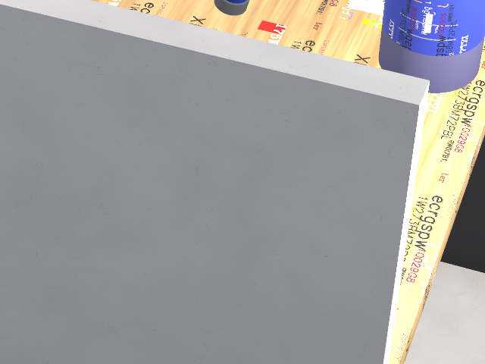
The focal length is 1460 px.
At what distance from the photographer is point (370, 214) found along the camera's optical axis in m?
0.759

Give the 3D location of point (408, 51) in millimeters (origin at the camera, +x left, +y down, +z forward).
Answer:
(-139, -109, 1220)

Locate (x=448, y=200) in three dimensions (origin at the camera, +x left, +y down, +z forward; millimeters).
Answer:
(-161, 15, 1147)

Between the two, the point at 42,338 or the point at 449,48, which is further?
the point at 449,48

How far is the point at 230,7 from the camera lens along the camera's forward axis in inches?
50.12

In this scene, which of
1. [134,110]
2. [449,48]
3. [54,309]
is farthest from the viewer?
[449,48]

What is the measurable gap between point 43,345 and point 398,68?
448 mm

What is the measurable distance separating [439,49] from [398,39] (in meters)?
0.037

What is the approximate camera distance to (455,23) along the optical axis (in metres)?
1.192

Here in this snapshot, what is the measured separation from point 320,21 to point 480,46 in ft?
0.507

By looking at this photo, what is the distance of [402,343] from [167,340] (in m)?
0.221

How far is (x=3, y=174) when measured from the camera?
0.838 metres

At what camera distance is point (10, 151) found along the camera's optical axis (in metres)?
0.822

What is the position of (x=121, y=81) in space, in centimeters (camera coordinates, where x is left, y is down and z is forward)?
(6.3, -5.2, 75.7)

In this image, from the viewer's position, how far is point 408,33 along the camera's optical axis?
3.970ft

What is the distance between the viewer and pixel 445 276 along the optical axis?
226.0 centimetres

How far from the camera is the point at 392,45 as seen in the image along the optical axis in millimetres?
1233

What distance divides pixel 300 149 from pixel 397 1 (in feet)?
1.588

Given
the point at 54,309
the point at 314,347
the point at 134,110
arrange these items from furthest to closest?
the point at 54,309, the point at 314,347, the point at 134,110

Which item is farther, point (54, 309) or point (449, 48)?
point (449, 48)

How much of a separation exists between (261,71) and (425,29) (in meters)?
0.503

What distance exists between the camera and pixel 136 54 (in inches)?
29.20

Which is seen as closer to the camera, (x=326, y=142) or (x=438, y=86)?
(x=326, y=142)
